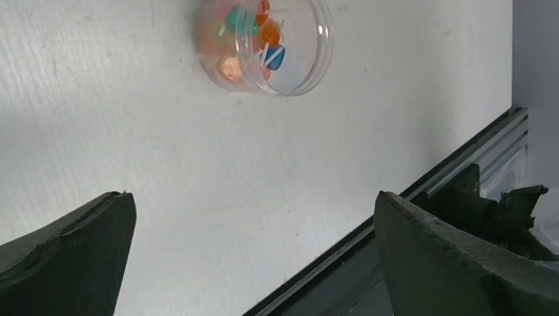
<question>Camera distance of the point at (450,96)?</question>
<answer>61.8cm</answer>
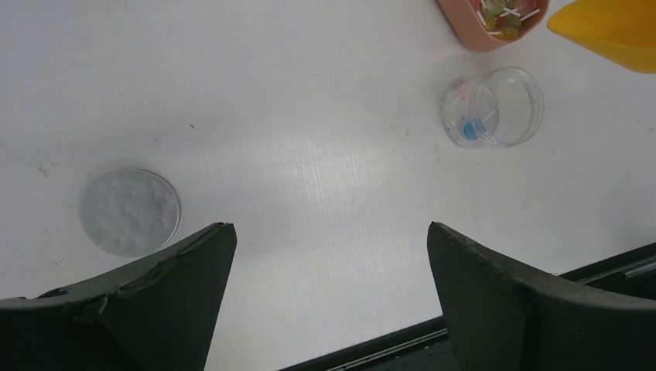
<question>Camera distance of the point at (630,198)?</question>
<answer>47.0cm</answer>
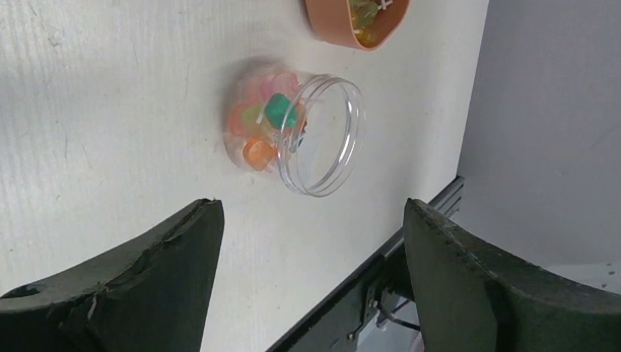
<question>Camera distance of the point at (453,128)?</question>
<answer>72.3cm</answer>
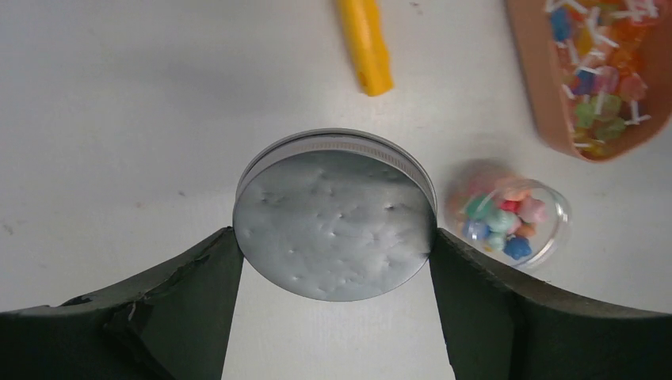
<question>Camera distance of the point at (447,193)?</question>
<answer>32.2cm</answer>
